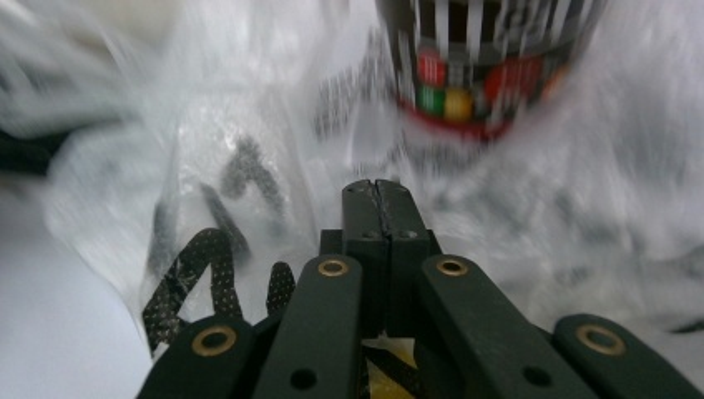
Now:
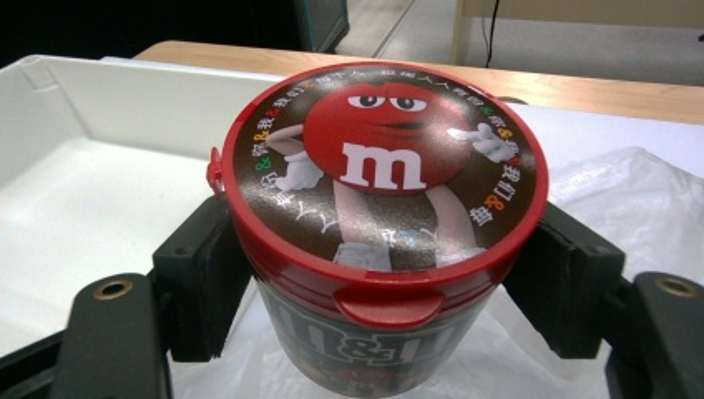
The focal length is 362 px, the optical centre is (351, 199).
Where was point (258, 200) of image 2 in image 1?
out of view
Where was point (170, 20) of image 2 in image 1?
out of view
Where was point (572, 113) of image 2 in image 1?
out of view
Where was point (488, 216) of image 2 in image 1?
moved
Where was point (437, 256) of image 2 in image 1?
out of view
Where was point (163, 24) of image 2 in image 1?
out of view
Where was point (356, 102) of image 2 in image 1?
out of view
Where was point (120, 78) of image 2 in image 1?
out of view
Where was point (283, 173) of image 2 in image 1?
out of view
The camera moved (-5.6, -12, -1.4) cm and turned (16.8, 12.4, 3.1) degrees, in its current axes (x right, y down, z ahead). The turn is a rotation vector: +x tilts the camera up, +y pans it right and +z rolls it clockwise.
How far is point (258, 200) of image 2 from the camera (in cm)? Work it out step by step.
Match in image 1: out of view, so can't triangulate
Depth ≈ 6.5 cm
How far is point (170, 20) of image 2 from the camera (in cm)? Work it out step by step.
Match in image 1: out of view, so can't triangulate
Depth ≈ 108.4 cm
